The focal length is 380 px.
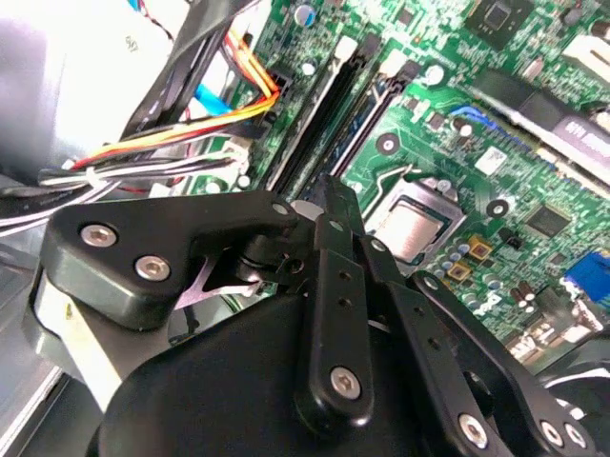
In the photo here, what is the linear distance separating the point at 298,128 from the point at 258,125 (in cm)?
2.1

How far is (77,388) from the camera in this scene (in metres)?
0.236

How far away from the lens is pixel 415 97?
182 millimetres

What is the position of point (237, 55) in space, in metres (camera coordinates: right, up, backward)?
(-0.024, 0.062, -0.138)

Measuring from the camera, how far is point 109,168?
151mm

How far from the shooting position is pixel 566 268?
23.1 centimetres

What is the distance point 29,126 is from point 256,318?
0.217 meters

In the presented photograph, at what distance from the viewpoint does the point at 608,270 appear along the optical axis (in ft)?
0.703

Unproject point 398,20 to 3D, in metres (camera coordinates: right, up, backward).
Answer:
(0.042, 0.090, -0.165)

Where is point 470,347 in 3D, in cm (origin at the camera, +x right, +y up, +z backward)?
(4.6, -3.4, -10.5)

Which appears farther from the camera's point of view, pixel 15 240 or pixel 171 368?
pixel 15 240

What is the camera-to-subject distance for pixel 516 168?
0.652ft

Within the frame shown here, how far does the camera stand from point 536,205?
209 mm

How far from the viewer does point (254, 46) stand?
0.173 m

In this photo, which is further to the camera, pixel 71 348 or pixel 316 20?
pixel 316 20

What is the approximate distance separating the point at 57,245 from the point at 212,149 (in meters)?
0.123

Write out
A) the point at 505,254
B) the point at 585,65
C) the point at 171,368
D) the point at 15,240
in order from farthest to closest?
the point at 505,254
the point at 15,240
the point at 585,65
the point at 171,368

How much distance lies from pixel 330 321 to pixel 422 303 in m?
0.035

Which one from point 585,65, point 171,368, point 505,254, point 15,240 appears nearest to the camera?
point 171,368

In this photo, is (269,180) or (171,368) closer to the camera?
(171,368)

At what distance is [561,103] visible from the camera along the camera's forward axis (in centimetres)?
11.6

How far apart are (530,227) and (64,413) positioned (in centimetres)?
29.8

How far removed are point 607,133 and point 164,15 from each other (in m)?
0.154
